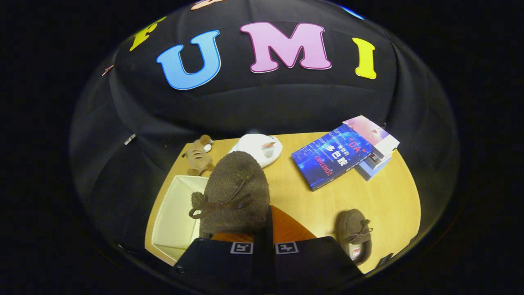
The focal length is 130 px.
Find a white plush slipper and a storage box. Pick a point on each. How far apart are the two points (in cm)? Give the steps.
White plush slipper: pixel (262, 148), depth ~ 43.3 cm
Storage box: pixel (174, 221), depth ~ 27.1 cm
Gap in the image plane ~ 35.1 cm
Depth gap = 43.3 - 27.1 = 16.2 cm
Straight-line distance = sqrt(gap in the image plane**2 + depth gap**2) = sqrt(35.1**2 + 16.2**2) = 38.7 cm
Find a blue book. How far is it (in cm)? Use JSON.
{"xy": [331, 157], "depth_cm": 40.2}
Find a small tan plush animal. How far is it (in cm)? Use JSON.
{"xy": [199, 155], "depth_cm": 53.7}
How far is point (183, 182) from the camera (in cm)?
33.8
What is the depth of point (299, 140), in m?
0.586
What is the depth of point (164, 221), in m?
0.236
